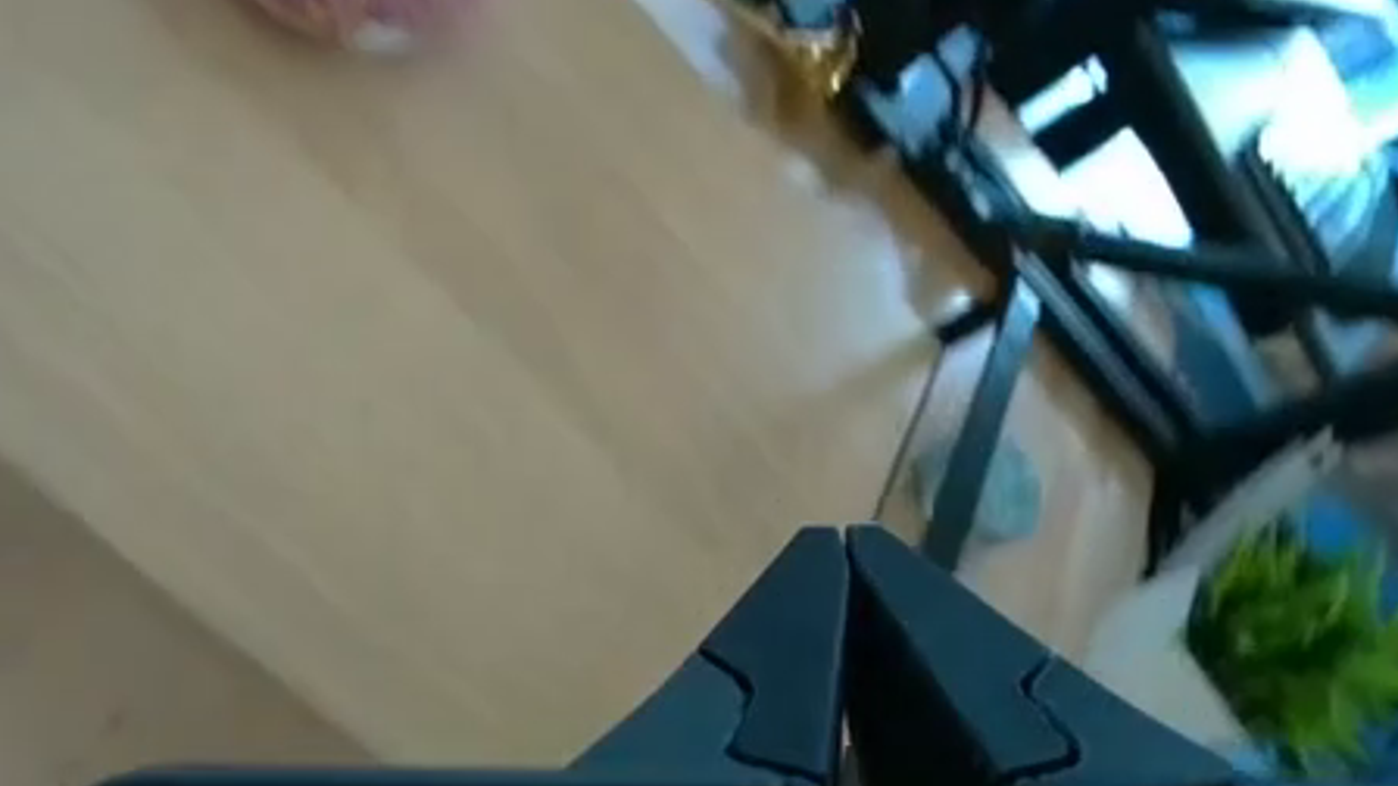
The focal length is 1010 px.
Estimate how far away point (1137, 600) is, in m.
0.558
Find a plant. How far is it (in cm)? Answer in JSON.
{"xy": [1318, 662], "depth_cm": 46.6}
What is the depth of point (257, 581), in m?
0.159
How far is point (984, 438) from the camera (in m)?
0.249
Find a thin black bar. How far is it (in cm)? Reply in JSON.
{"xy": [959, 494], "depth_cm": 23.4}
